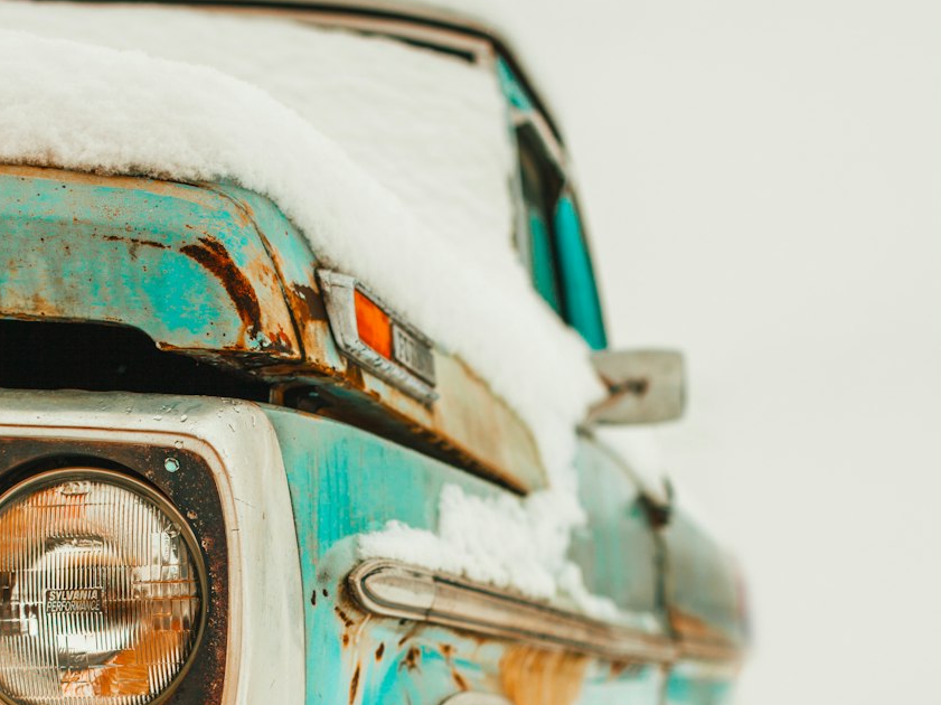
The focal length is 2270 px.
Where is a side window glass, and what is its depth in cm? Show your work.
Location: (548, 219)
Endpoints: (505, 62), (589, 344)
Apparent span = sqrt((589 - 505)**2 + (344 - 62)**2) = 294 px
Actual span ~ 39.7 cm
Distance from the camera = focal length * actual span / apparent span = 2270 * 39.7 / 294 = 306.5 cm
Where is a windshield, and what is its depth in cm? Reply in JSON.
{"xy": [329, 87], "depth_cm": 266.5}
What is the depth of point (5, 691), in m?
1.670
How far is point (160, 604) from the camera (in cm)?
166.7
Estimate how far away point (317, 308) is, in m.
1.724
